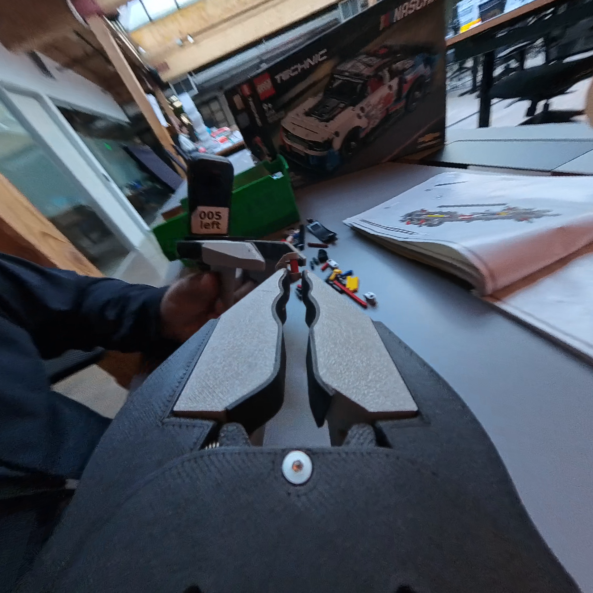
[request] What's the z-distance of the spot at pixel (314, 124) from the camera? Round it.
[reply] Around 23 inches
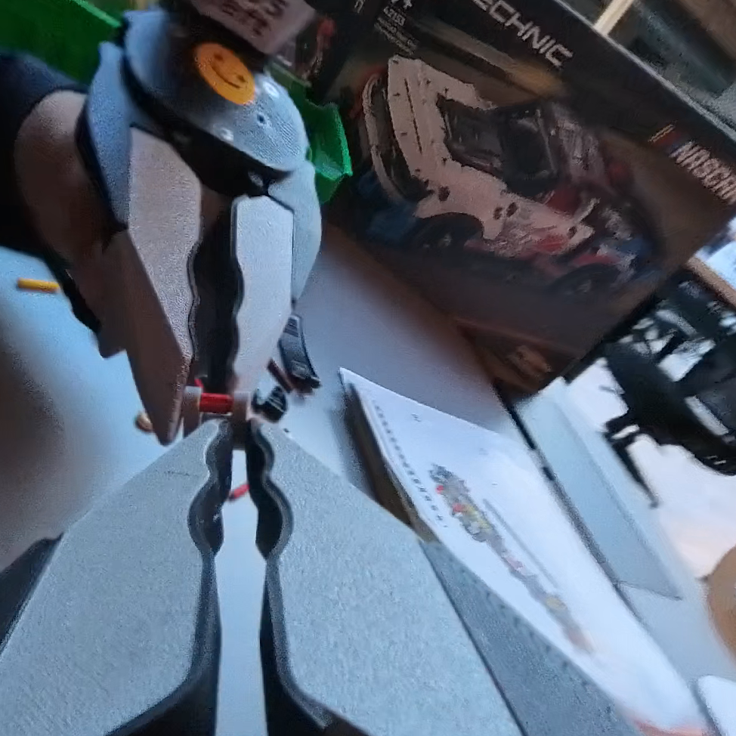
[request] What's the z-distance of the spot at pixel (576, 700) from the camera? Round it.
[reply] Around 3 inches
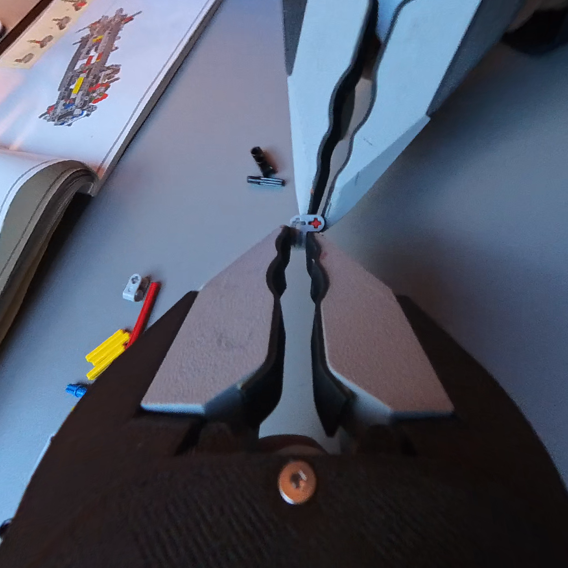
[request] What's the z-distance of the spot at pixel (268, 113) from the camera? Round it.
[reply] Around 9 inches
